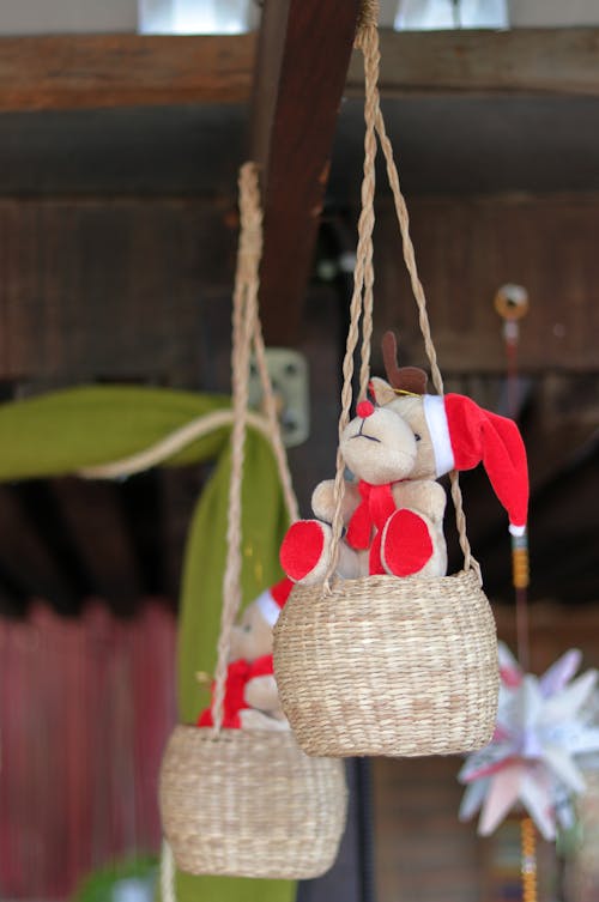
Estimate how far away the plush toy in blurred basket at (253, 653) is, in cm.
145.6
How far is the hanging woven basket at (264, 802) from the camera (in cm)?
141.4
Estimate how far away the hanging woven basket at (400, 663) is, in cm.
119.5
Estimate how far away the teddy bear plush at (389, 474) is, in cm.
123.1
